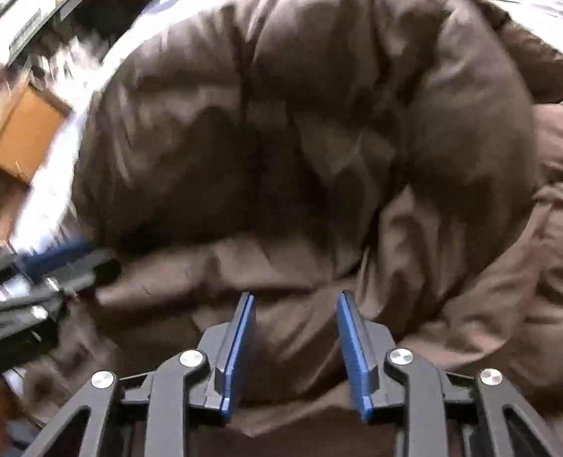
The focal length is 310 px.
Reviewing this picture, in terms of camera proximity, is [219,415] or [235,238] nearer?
[219,415]

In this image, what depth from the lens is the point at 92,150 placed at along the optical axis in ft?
0.608

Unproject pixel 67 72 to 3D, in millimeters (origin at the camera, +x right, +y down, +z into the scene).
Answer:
(-1024, -728, 1033)

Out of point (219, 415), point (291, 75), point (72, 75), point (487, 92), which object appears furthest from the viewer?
point (72, 75)

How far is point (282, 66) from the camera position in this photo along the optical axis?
6.22 inches

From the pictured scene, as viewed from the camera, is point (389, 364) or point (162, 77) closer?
point (389, 364)

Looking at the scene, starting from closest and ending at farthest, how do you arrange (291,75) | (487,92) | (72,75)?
(487,92) < (291,75) < (72,75)

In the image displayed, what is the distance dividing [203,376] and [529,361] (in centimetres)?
17.8

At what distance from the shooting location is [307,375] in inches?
6.17

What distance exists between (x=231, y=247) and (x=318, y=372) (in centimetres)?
9.5

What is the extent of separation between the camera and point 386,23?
0.134 m

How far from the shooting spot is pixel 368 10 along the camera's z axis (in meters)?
0.134

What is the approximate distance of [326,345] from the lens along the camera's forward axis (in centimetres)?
15.7

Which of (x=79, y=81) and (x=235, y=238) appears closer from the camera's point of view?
(x=235, y=238)

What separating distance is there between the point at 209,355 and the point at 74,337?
0.215 meters

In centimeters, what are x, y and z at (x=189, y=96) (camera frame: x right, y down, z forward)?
(-5.7, -8.0, 16.7)

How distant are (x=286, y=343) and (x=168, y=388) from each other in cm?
10.2

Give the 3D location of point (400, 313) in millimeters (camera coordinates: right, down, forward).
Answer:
(66, 48, 155)

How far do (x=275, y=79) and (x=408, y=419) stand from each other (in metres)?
0.174

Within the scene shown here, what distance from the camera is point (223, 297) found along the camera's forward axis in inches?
7.39

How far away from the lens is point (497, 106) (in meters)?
0.121

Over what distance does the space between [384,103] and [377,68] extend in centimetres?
2.0

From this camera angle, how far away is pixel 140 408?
0.206ft
